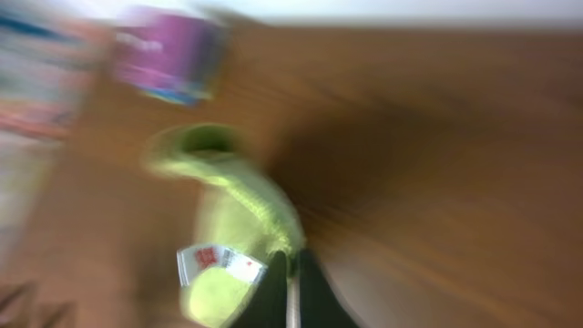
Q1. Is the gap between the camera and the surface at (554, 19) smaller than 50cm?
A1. Yes

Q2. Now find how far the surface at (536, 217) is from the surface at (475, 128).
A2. About 11.5cm

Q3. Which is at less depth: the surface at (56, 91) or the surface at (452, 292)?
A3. The surface at (452, 292)

